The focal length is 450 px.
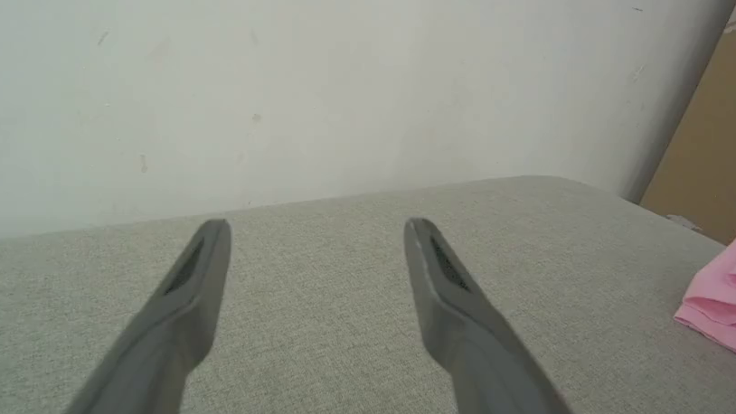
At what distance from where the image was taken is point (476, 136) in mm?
710

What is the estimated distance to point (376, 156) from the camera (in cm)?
62.4

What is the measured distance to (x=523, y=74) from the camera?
69.8 centimetres

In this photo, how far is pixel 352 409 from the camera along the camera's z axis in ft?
0.682

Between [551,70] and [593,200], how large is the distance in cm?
28.6

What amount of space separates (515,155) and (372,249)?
528mm

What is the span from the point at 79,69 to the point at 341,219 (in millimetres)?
279

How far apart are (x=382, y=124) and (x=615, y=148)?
23.78 inches

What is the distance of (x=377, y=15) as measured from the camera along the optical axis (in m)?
0.515

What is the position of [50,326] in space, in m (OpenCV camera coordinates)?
(-0.163, 0.062, 0.221)

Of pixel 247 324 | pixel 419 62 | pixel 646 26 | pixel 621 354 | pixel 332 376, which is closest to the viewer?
pixel 332 376

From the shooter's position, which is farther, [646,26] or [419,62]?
[646,26]

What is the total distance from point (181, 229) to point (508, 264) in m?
0.250

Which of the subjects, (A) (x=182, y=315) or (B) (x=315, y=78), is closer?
(A) (x=182, y=315)

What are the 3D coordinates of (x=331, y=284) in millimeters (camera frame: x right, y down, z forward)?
(-24, 49, 292)

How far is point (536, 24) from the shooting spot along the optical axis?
66.1 cm

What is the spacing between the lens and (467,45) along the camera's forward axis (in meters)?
0.610

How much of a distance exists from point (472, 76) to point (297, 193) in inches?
11.89

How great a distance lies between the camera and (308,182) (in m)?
0.585

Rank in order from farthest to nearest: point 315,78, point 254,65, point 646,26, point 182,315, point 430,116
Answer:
point 646,26 > point 430,116 > point 315,78 > point 254,65 > point 182,315

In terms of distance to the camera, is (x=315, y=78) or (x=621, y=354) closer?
(x=621, y=354)

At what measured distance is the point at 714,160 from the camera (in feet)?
2.951

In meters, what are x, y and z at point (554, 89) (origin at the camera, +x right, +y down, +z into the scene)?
(0.309, -0.197, 0.754)
